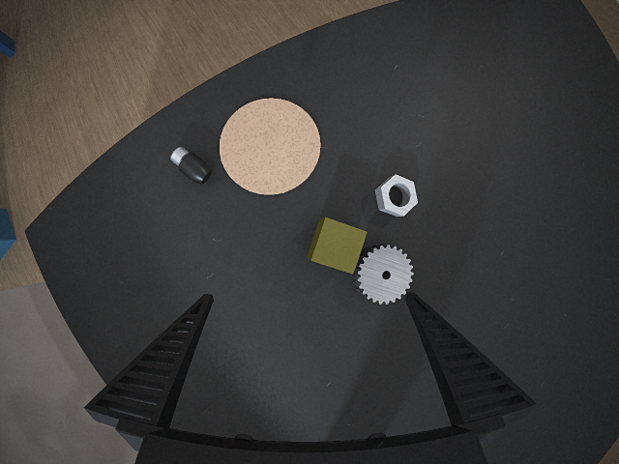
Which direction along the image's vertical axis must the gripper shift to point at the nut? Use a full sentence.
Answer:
To aim directly at the nut, the end effector must shift, in its own camera frame, up.
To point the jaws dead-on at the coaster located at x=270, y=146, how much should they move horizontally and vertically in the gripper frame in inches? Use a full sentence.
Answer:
Centering the claw on the coaster means moving it 1.3 inches left and 2.2 inches up.
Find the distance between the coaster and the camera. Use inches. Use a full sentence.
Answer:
Measured from the camera, the coaster is 9.8 inches away.
